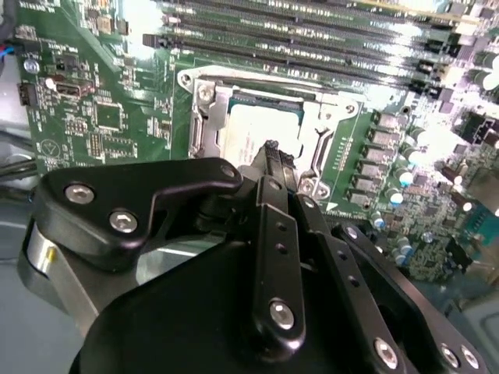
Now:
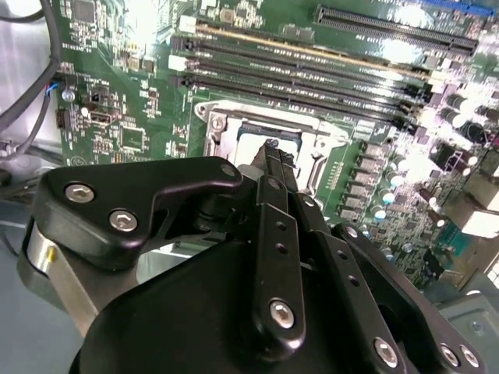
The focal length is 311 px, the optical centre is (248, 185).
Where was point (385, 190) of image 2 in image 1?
[402, 170]
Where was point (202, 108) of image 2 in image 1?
[186, 77]
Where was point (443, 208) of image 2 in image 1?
[469, 190]
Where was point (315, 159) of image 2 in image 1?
[320, 134]
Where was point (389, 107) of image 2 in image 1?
[406, 69]
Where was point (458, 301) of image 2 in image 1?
[489, 298]
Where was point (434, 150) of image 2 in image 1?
[459, 121]
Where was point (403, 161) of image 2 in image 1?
[423, 134]
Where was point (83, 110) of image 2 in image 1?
[48, 81]
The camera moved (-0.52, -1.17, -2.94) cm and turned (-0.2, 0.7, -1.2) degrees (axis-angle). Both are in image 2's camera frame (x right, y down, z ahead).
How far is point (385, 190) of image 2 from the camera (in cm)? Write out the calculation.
In image 1: (402, 170)
Lens distortion: small
With the camera's turn undone = (402, 170) rotated by (0.2, -0.7, 1.2) degrees = (398, 172)
Shift in y = 172 - 190 = -18 px
Pixels from centre = 172 - 185 = -13 px
Depth = (focal length * move down - pixels from centre * move ahead) / shift = (311 * (-1.17) - (-13) * (-2.94)) / (-18) = (-363.87 - 38.22) / (-18) = -402.09 / (-18) = 22.3 cm
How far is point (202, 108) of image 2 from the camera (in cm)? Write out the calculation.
In image 1: (186, 77)
Lens distortion: small
With the camera's turn undone = (186, 77) rotated by (0.2, -0.7, 1.2) degrees = (184, 74)
Shift in y = 74 - 108 = -34 px
Pixels from centre = 74 - 185 = -111 px
Depth = (focal length * move down - pixels from centre * move ahead) / shift = (311 * (-1.17) - (-111) * (-2.94)) / (-34) = (-363.87 - 326.34) / (-34) = -690.21 / (-34) = 20.3 cm
